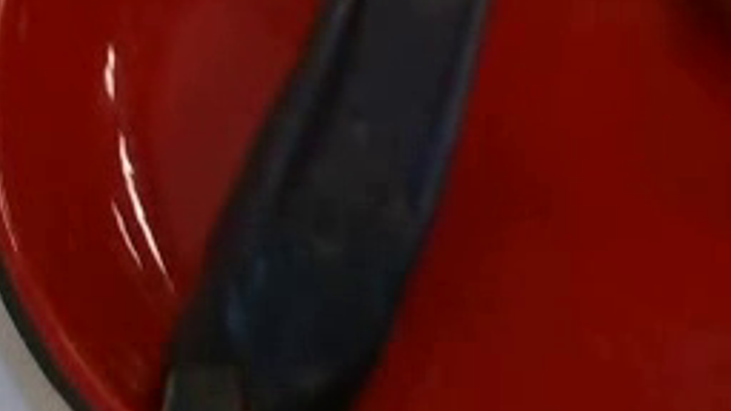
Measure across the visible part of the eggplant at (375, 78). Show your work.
Actual size: about 3.5 cm
Endpoints: (306, 52), (461, 111)
Apparent size = sqrt((461 - 306)^2 + (111 - 52)^2) = 166 px
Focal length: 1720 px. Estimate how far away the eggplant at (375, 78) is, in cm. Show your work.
Distance from the camera = focal length * actual size / apparent size = 1720 * 3.5 / 166 = 36.3 cm
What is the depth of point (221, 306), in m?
0.342
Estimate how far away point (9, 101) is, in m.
0.382
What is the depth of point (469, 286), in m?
0.374
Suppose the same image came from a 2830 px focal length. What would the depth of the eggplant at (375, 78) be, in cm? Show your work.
Distance from the camera = focal length * actual size / apparent size = 2830 * 3.5 / 166 = 59.7 cm
